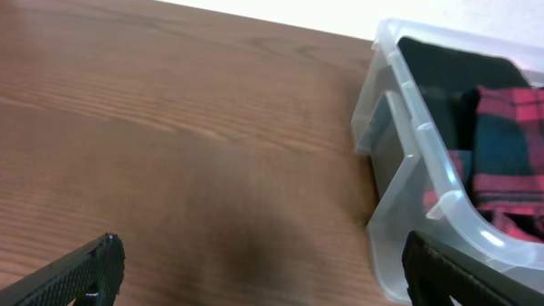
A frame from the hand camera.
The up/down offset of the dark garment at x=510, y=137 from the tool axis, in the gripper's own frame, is 2 cm down.
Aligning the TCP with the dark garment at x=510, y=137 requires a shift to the right.
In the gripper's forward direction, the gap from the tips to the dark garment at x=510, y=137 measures 13 cm.
